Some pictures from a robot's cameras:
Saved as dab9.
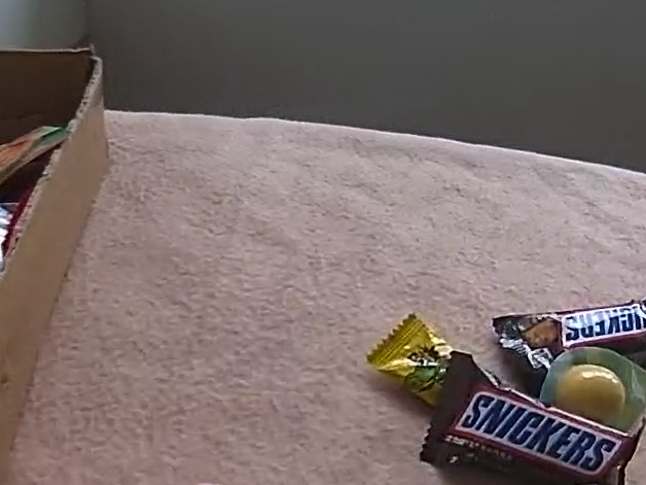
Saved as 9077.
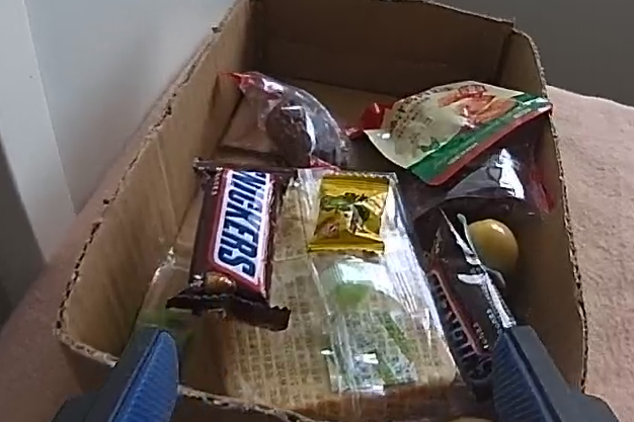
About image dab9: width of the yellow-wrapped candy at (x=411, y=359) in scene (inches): 1.1
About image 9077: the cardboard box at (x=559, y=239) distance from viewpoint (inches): 9.2
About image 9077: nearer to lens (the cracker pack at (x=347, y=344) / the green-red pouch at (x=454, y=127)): cracker pack
